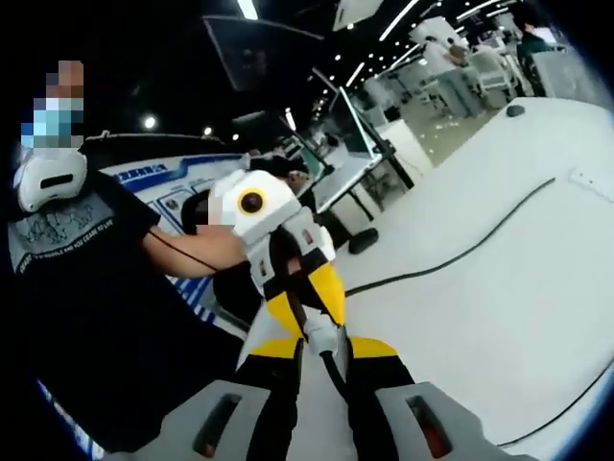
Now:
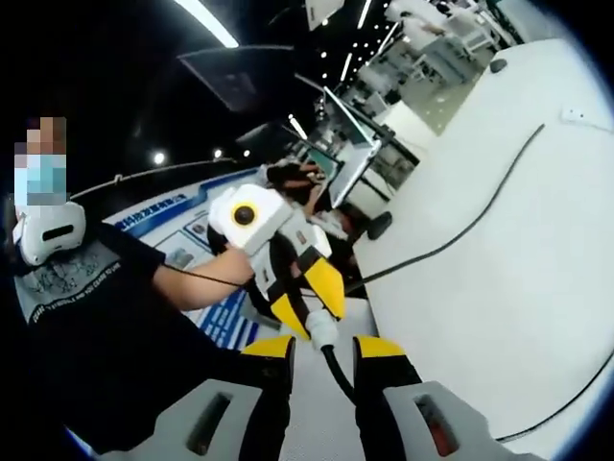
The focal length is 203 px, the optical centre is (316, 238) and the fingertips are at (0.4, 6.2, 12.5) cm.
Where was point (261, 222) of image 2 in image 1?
[267, 213]
